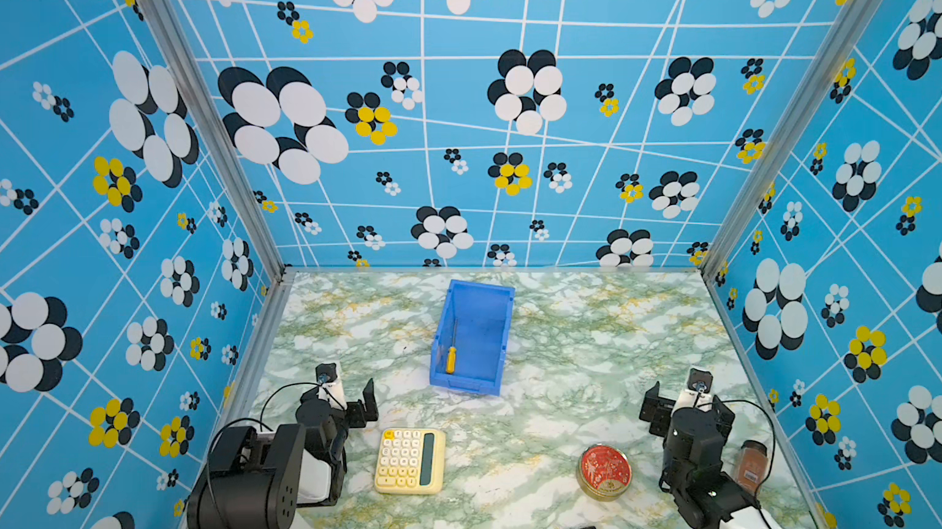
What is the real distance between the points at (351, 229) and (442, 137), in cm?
35.3
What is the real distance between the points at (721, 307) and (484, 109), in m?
0.808
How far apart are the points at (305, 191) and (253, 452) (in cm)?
71.7
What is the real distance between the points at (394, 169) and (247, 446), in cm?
70.9
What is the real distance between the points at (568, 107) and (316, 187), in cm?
59.4
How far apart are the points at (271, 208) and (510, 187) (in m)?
0.588
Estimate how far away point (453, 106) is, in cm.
92.7
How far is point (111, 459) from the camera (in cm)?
71.9
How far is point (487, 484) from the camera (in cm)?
86.6
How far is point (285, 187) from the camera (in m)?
1.065
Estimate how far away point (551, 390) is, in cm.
100.0
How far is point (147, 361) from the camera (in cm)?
78.4
